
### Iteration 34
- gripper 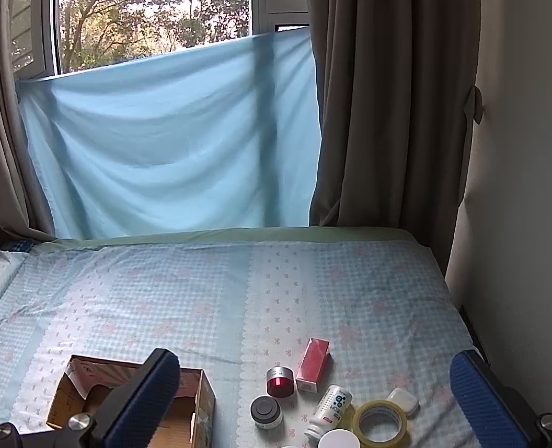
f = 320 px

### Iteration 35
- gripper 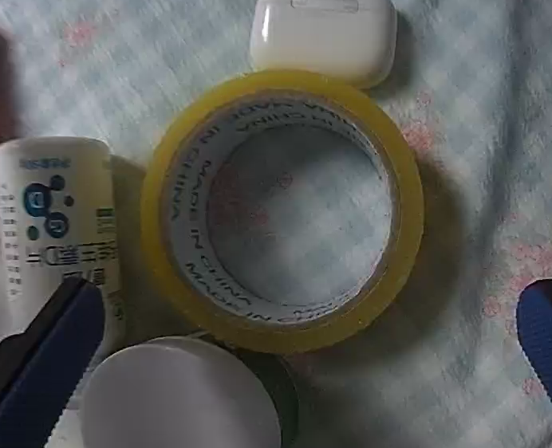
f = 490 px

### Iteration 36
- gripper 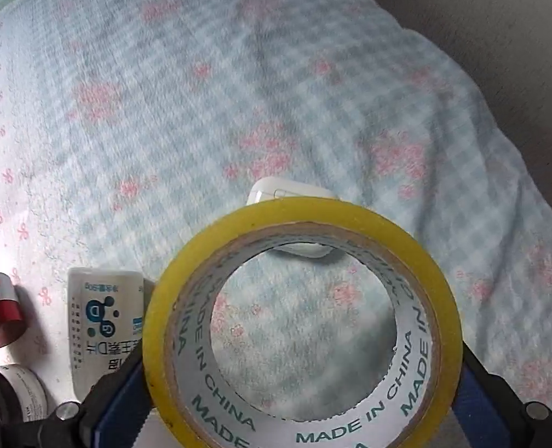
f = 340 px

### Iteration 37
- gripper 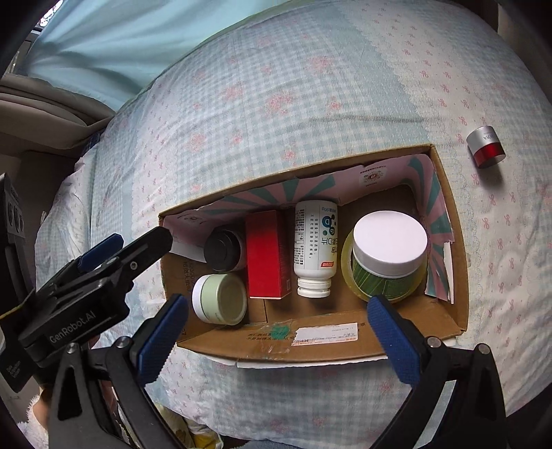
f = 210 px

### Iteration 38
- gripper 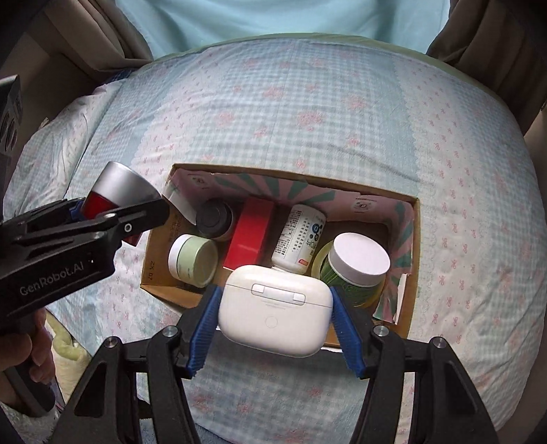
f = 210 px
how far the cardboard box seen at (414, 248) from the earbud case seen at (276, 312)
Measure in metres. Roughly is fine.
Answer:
0.17 m
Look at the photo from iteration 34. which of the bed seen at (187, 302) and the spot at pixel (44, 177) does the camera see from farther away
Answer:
the spot at pixel (44, 177)
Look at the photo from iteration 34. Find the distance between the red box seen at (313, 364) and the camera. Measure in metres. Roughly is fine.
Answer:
0.57 m
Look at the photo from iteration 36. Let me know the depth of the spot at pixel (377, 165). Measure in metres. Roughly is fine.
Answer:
0.22 m
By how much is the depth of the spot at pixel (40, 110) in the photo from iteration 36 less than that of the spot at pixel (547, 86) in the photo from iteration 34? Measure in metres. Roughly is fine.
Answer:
0.21 m
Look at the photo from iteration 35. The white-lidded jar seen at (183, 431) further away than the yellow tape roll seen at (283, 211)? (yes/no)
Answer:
no
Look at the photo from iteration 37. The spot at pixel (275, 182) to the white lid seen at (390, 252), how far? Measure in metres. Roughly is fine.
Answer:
0.12 m
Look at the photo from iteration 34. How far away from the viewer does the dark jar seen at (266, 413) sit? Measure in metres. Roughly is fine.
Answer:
0.49 m
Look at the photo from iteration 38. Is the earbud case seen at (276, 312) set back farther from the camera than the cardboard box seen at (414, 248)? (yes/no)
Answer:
no
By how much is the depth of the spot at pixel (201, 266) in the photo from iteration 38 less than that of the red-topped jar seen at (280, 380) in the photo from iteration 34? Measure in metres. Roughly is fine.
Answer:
0.28 m
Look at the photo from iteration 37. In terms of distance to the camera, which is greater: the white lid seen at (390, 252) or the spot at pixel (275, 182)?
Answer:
the spot at pixel (275, 182)
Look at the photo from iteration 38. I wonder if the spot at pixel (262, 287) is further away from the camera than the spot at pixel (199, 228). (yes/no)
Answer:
no
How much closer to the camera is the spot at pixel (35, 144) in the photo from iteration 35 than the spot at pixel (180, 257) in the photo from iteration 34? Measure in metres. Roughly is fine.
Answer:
0.78 m
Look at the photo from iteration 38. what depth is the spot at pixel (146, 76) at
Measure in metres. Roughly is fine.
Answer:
0.55 m
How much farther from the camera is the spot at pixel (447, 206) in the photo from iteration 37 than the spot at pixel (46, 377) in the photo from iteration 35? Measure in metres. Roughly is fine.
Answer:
0.04 m
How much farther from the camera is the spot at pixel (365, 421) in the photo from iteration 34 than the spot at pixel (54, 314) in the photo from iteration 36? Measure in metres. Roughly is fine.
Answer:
0.28 m
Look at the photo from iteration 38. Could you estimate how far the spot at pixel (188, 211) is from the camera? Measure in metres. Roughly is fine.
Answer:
0.30 m
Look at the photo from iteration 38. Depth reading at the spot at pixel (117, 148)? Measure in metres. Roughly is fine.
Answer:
0.46 m
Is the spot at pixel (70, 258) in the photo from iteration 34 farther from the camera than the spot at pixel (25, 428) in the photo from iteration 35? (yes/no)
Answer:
yes
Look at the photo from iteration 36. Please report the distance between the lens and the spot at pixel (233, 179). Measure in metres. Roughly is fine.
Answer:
0.22 m
